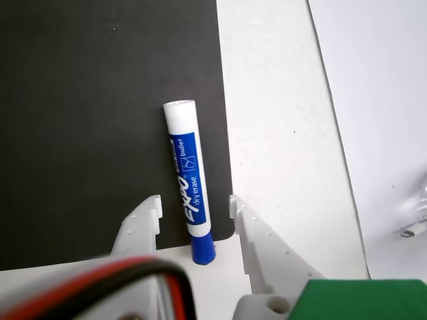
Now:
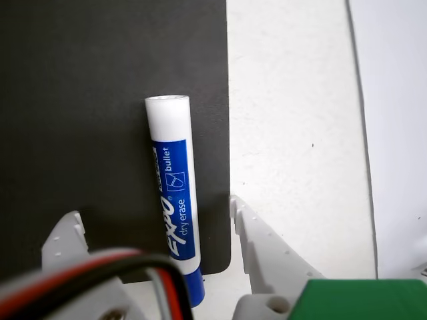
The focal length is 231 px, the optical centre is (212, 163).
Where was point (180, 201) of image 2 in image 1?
[192, 178]
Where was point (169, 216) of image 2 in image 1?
[185, 190]
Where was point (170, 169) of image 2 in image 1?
[184, 154]
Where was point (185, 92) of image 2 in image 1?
[192, 97]
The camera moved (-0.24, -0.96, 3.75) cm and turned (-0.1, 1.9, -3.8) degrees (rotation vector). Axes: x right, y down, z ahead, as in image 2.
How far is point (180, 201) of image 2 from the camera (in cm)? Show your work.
Match in image 1: (192, 178)
Lens distortion: small
Corrected for the turn = (192, 178) rotated by (0.1, -1.9, 3.8) degrees = (183, 176)
Parallax in y = 176 - 201 = -25 px
Pixels from centre = 176 - 163 = 13 px
Depth = (focal length * move down - pixels from centre * move ahead) / parallax = (231 * (-0.96) - 13 * 3.75) / (-25) = (-221.76 - 48.75) / (-25) = -270.51 / (-25) = 10.8 cm
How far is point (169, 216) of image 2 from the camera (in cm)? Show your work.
Match in image 1: (185, 190)
Lens distortion: small
Corrected for the turn = (185, 190) rotated by (0.1, -1.9, 3.8) degrees = (175, 188)
Parallax in y = 188 - 216 = -28 px
Pixels from centre = 188 - 163 = 25 px
Depth = (focal length * move down - pixels from centre * move ahead) / parallax = (231 * (-0.96) - 25 * 3.75) / (-28) = (-221.76 - 93.75) / (-28) = -315.51 / (-28) = 11.3 cm
